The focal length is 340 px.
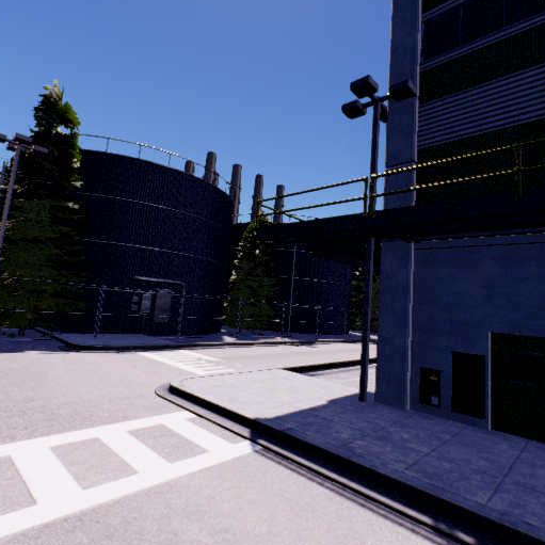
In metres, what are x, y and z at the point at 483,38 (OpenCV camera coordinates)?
(6.21, -6.87, 9.59)

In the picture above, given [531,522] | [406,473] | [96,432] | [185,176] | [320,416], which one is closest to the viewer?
[531,522]

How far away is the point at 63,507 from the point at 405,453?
571 centimetres

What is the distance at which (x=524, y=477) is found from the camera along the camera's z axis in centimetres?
602

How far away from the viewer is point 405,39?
36.5 feet

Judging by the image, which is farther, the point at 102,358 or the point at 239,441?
the point at 102,358

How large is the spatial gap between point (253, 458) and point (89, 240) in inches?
820

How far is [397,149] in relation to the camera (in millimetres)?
10852

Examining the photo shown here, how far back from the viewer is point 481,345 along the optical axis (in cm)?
878

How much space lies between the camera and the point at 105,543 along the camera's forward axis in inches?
163

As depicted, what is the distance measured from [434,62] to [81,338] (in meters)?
20.5

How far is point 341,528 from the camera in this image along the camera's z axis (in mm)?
4700

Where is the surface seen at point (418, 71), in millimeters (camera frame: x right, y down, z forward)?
(4807, -6598, 10818)

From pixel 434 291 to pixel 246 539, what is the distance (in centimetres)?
784

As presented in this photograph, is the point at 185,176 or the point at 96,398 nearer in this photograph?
the point at 96,398

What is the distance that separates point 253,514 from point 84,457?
329 centimetres

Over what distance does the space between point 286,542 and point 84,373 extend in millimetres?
10357

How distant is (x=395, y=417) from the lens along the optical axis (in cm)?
896

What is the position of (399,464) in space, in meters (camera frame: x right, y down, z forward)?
(2.28, 3.42, 6.18)

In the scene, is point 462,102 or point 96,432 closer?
point 96,432

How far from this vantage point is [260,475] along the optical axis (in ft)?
19.7

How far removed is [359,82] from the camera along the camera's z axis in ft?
34.0

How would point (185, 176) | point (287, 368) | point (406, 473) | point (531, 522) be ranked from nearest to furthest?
point (531, 522)
point (406, 473)
point (287, 368)
point (185, 176)
